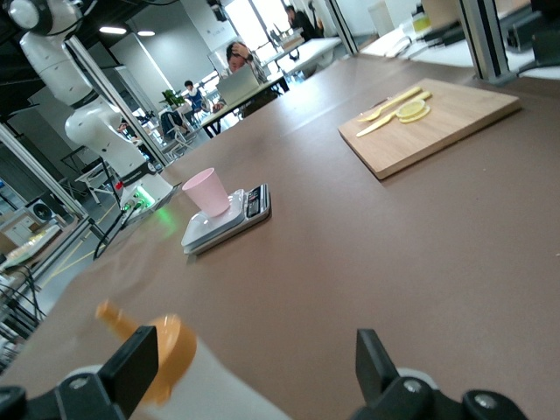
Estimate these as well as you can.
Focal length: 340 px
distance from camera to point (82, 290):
897 millimeters.
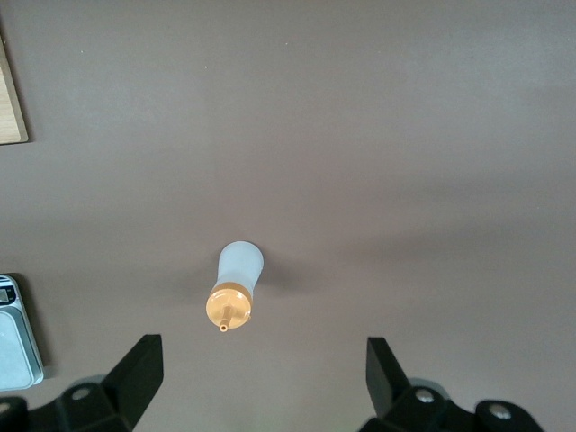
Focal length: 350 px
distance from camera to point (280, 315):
589 millimeters.
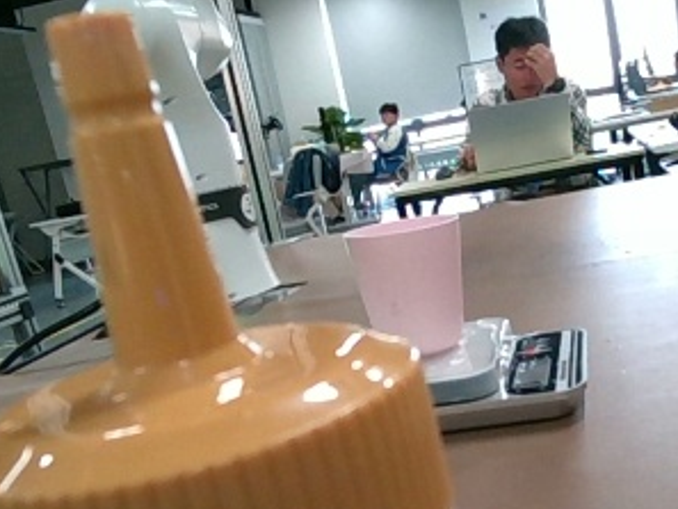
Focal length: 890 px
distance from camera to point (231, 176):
1166 millimeters.
